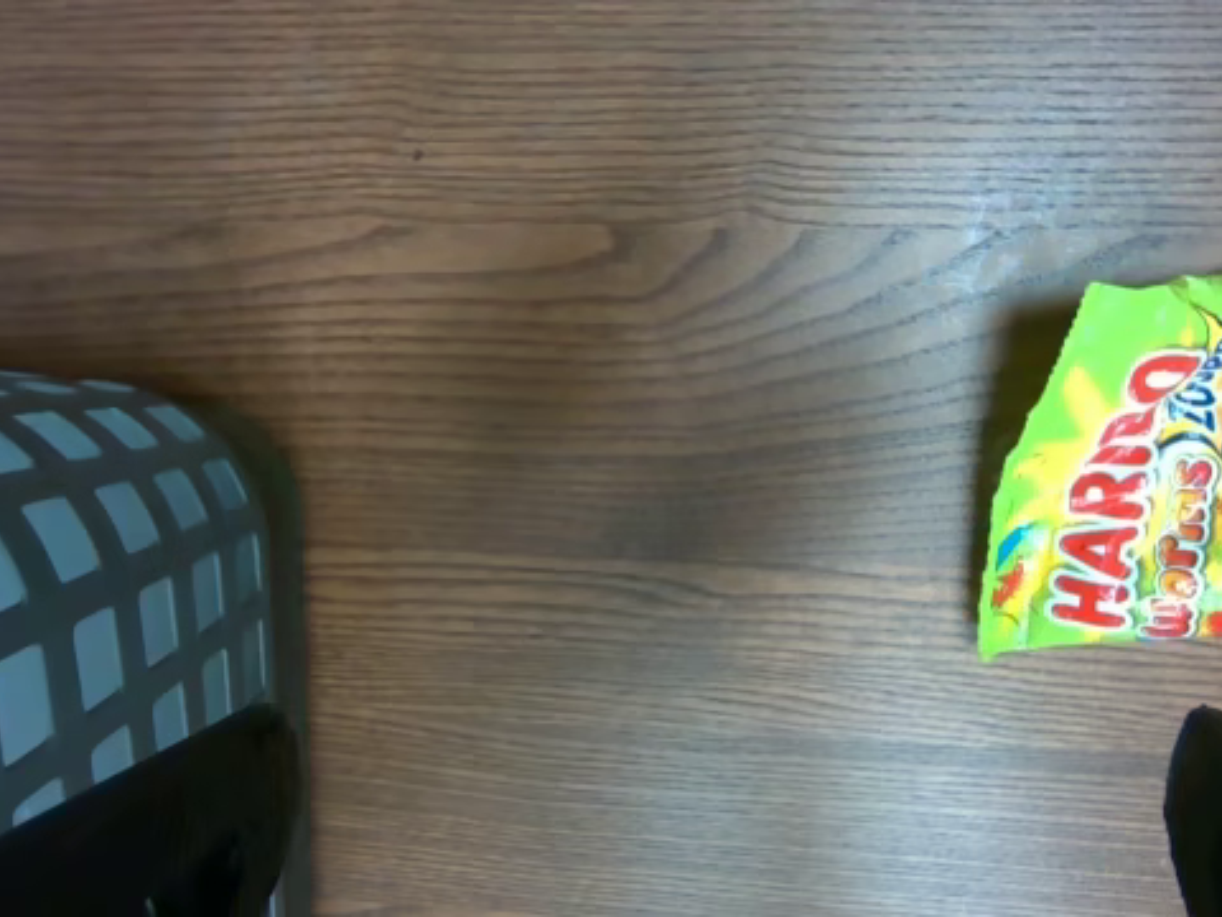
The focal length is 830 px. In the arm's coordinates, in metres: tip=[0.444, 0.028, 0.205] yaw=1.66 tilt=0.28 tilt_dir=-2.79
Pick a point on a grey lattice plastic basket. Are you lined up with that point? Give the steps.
Grey lattice plastic basket: at (87, 538)
Where the gripper would land: (761, 448)
Gap right in the picture ≈ -0.161 m
Gap up in the picture ≈ -0.008 m
Picture right, in the arm's axes = (cos(yaw), sin(yaw)) = (cos(1.66), sin(1.66)) = (-0.089, 0.996)
Picture up, in the arm's axes = (-sin(yaw), cos(yaw)) = (-0.996, -0.089)
Move = gap right * picture right + gap up * picture up = -0.161 * (-0.089, 0.996) + (-0.008) * (-0.996, -0.089) = (0.022, -0.160) m
New position = tip + move = (0.444, 0.028) + (0.022, -0.160) = (0.466, -0.132) m
Length of the move = sqrt(0.022^2 + (-0.160)^2) = 0.162 m
Lined up (within 0.02 m)? 0.162 >= 0.02, so no
